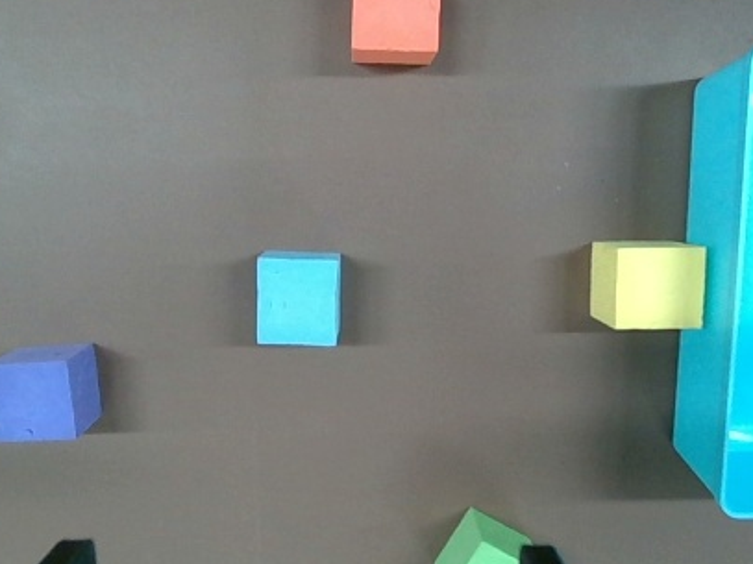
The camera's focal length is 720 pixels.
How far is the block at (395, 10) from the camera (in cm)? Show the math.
Actual size: about 5.9 cm
Endpoints: (352, 10), (439, 10)
Apparent size = 439 - 352 = 87 px
Depth = focal length * actual size / apparent size = 720 * 5.9 / 87 = 48.8 cm
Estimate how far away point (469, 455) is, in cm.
59.2
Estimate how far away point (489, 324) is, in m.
0.57
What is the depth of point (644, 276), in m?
0.51
